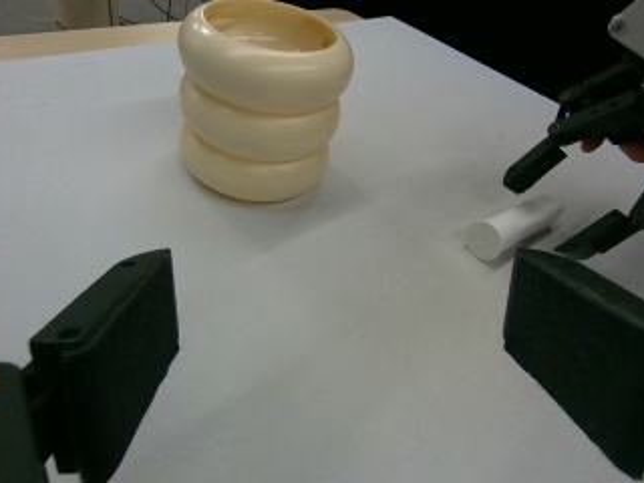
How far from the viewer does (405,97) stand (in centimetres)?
47.2

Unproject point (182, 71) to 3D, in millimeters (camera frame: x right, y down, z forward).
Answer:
(-130, -159, 402)

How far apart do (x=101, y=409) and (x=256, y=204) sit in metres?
0.234

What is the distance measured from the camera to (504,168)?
407 mm

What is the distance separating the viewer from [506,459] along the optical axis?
0.674 feet

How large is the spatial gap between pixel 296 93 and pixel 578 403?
0.197m

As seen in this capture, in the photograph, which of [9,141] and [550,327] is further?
[9,141]

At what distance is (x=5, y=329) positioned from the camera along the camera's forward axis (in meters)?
0.195

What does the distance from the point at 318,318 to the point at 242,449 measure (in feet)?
0.259

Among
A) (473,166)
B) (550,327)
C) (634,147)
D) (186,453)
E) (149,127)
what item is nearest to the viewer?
(550,327)

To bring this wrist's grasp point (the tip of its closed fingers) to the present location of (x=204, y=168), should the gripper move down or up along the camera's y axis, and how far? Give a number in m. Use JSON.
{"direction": "up", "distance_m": 0.054}

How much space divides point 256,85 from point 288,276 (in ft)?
0.352

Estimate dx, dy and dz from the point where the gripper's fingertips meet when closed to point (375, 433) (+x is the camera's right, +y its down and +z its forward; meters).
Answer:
(0.018, 0.081, 0.087)

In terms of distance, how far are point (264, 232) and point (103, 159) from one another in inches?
4.81

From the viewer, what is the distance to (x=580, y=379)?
0.260ft

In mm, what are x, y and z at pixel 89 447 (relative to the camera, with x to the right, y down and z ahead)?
(-36, 32, 66)

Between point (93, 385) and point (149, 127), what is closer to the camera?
point (93, 385)

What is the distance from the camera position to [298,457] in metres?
0.186

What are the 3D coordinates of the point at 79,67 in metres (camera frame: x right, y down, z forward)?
(-0.209, -0.151, 0.368)

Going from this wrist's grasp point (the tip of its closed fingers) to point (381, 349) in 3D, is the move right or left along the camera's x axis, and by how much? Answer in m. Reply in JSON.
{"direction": "right", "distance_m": 0.026}

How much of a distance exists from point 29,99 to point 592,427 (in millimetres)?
387

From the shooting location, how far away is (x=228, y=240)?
0.266m

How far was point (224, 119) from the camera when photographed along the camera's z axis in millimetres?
247

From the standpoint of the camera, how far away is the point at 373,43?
580 mm

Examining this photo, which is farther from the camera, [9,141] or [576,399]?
[9,141]

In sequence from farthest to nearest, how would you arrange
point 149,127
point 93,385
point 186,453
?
point 149,127 > point 186,453 > point 93,385

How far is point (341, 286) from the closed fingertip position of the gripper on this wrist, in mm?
147
